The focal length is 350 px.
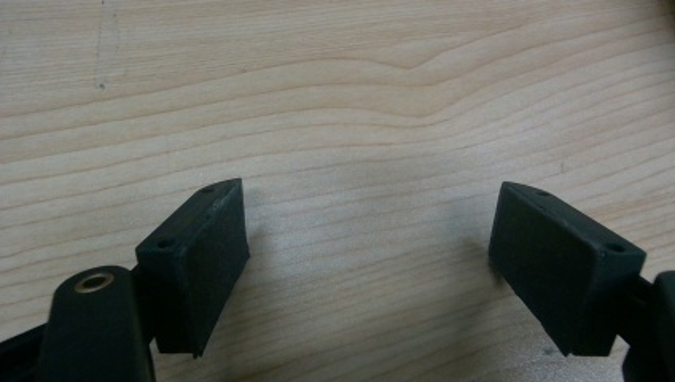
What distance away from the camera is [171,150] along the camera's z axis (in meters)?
0.12

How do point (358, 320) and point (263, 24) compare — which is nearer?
point (358, 320)

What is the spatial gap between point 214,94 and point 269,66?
0.083 feet

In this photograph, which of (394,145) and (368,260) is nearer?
(368,260)

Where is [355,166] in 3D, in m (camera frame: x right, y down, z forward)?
(0.007, -0.008, 0.118)

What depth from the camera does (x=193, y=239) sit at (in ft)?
0.21

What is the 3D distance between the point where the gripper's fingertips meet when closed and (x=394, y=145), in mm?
27

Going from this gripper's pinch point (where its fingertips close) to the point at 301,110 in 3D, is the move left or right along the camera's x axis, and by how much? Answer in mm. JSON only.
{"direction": "left", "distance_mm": 23}

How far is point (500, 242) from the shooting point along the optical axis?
9.4 cm

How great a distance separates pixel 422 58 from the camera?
144mm

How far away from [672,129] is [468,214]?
0.300 ft

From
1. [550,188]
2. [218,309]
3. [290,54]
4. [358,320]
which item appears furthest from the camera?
[290,54]

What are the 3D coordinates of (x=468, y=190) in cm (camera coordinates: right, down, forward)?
(4.5, 0.0, 11.7)

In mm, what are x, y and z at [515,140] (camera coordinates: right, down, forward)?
(66, -18, 127)

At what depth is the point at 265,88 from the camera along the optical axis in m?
0.13

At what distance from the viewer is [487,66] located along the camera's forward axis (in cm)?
14.2

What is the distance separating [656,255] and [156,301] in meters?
0.14

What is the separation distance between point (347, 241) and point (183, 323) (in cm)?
5.4

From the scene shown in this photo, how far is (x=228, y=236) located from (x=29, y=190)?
8.5 cm

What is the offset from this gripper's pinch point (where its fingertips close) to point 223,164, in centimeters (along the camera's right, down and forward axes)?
(-4.9, -1.5, 0.5)

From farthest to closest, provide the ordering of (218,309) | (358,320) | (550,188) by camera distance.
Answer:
(550,188) > (358,320) > (218,309)

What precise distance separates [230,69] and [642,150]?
160 mm

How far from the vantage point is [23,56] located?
0.14 meters

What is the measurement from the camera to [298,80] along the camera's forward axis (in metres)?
0.14

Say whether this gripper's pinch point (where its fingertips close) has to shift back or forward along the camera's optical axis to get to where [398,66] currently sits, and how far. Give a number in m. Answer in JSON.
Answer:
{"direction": "forward", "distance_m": 0.029}

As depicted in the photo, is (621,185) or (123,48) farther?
(123,48)

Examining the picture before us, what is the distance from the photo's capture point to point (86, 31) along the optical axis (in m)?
0.15
